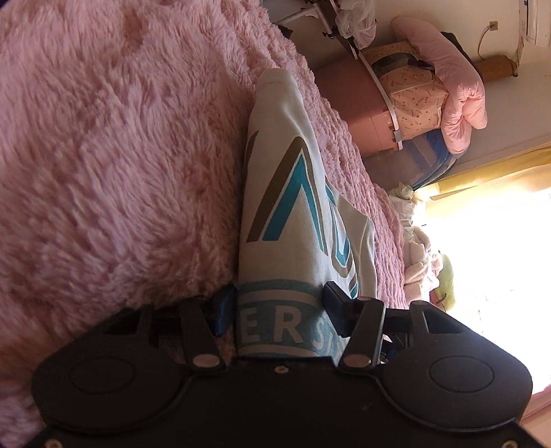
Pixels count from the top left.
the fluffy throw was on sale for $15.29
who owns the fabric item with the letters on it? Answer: i can't tell who owns it from the photo.
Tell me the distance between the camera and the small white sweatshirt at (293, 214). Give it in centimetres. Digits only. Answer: 13.8
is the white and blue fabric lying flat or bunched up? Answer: bunched up
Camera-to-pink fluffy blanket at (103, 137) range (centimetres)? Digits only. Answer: 7.6
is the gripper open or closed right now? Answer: it's open, with its black fingers apart.
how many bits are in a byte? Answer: eight bits
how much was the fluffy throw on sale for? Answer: $15.29
